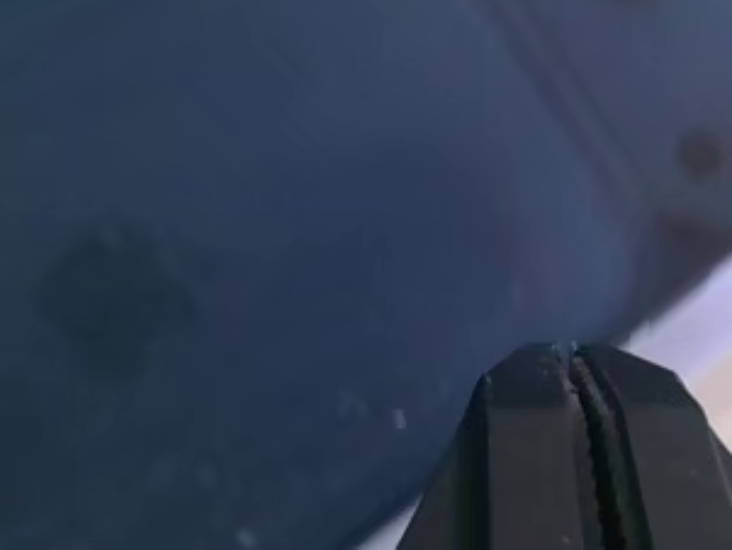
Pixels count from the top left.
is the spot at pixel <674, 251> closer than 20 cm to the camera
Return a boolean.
true
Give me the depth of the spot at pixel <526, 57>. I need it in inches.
4.3 in
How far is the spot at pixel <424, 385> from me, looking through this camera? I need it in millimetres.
99 mm
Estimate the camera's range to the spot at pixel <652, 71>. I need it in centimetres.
10.9 cm
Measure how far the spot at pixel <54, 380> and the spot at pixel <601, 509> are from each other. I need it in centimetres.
5.5 cm
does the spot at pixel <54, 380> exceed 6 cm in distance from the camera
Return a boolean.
true
